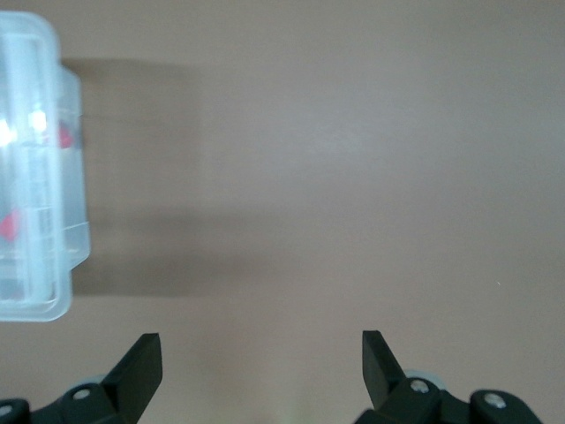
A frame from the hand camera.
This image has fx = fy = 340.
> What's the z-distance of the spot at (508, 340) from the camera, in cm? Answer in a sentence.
Looking through the camera, the spot at (508, 340) is about 67.0 centimeters away.
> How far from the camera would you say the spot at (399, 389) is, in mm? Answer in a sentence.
The range from the camera to the spot at (399, 389) is 105 millimeters.
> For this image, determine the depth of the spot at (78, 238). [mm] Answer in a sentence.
From the lens, the spot at (78, 238) is about 606 millimeters away.
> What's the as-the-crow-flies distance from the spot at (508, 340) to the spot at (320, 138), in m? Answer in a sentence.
A string stretched from the spot at (508, 340) to the spot at (320, 138) would measure 0.544 meters.
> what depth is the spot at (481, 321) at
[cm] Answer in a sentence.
The spot at (481, 321) has a depth from the camera of 66.4 centimeters.
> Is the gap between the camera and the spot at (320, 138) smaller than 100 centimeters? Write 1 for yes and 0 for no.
1
